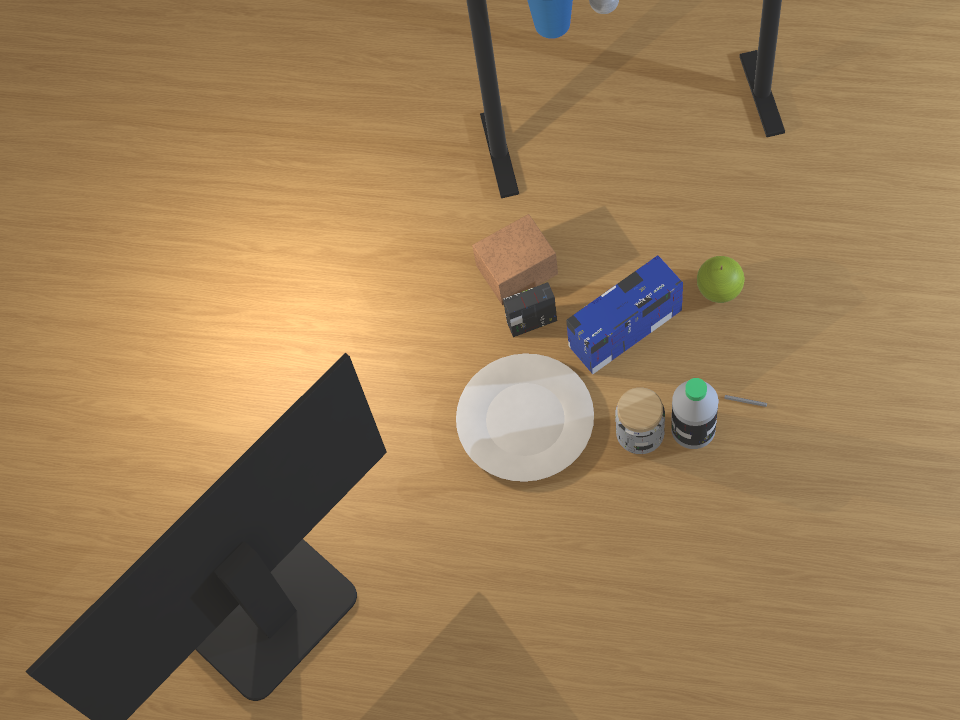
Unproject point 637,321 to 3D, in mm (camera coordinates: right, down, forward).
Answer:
(233, -57, 2472)

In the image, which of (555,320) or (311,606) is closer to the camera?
(311,606)

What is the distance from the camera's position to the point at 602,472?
245.7 centimetres

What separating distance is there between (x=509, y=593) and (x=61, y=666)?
67.8 cm

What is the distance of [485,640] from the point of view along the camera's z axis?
93.27 inches

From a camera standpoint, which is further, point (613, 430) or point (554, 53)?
point (554, 53)

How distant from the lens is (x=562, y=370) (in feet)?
8.255

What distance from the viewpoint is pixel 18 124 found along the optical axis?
280.7 centimetres

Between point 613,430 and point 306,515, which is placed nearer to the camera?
point 306,515

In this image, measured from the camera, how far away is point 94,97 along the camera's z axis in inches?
110.85

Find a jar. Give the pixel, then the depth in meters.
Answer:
(640, 420), 2.380 meters

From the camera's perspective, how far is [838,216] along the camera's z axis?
8.519 ft

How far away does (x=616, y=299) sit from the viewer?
246.6 cm

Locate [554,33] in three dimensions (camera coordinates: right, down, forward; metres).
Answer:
(0.105, -0.460, 2.354)

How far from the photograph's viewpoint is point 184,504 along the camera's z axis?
2496 millimetres

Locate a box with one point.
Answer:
[625, 314]

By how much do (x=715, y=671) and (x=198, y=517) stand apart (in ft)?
2.531

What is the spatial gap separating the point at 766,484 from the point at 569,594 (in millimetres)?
329

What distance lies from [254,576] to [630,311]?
2.227ft
